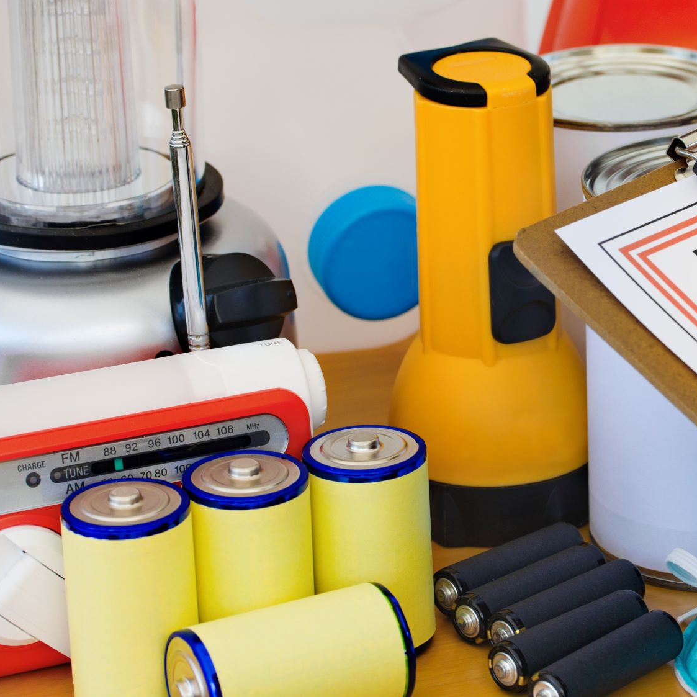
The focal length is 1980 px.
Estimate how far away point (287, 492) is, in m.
0.563
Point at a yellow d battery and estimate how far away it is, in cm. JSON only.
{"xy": [373, 517], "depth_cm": 58.3}
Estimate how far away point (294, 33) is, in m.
0.777
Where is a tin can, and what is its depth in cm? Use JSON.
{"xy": [650, 427], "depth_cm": 62.6}
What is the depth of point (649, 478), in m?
0.632
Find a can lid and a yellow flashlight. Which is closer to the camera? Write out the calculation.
Can lid: at (641, 87), depth ≈ 73.6 cm
Yellow flashlight: at (487, 303), depth ≈ 64.5 cm
Depths: 64.5 < 73.6
Answer: yellow flashlight
